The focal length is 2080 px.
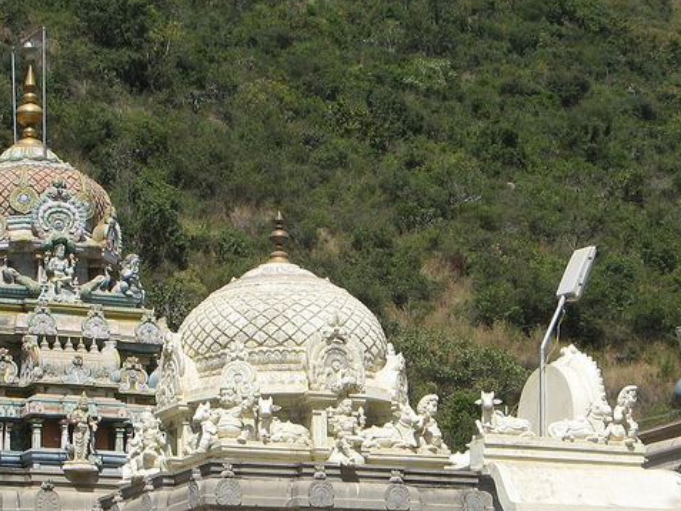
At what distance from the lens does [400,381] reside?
31463 mm

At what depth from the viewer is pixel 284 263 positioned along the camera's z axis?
32.7m

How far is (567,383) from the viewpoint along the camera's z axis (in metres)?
30.6

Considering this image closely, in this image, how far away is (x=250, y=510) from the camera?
91.5ft

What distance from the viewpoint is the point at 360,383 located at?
1203 inches

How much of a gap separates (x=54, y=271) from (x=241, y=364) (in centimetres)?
1356

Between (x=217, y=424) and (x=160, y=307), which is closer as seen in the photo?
(x=217, y=424)

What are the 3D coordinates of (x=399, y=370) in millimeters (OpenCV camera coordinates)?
(890, 1747, 31581)

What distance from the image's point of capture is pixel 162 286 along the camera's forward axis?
245 feet

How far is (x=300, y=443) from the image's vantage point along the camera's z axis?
29399 millimetres

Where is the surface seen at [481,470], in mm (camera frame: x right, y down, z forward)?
(1984, 3015, 29068)

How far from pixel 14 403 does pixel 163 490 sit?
12.3 metres

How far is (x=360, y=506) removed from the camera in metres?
28.4

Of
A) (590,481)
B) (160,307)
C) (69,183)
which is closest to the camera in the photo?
(590,481)

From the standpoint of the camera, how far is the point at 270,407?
29.4m

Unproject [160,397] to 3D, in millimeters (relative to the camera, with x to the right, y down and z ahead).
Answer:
(-2711, 2141, 31329)

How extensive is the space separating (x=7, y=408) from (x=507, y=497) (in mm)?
14689

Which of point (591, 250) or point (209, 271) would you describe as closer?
point (591, 250)

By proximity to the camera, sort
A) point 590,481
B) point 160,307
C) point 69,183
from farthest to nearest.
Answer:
point 160,307
point 69,183
point 590,481

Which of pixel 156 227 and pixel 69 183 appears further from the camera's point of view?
pixel 156 227

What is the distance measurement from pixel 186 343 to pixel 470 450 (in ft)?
16.3

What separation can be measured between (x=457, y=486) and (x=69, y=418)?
1280 cm

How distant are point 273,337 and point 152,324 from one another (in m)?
11.4
